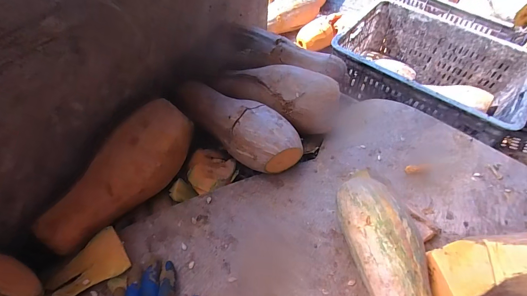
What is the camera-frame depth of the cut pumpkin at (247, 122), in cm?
55.5
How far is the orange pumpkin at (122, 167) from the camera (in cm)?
48.3
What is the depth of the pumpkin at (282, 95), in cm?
59.4
